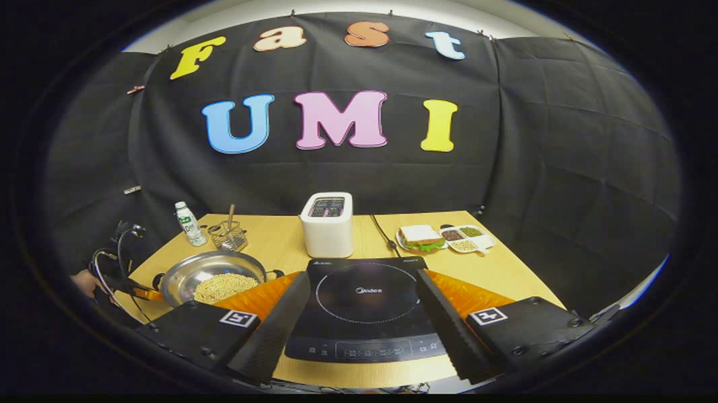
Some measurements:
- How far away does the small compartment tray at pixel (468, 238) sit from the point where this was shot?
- approximately 557 millimeters
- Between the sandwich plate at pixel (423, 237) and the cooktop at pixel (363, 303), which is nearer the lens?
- the cooktop
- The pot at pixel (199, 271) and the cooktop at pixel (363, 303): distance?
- approximately 405 millimeters
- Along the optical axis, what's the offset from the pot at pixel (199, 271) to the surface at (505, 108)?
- approximately 303 millimeters
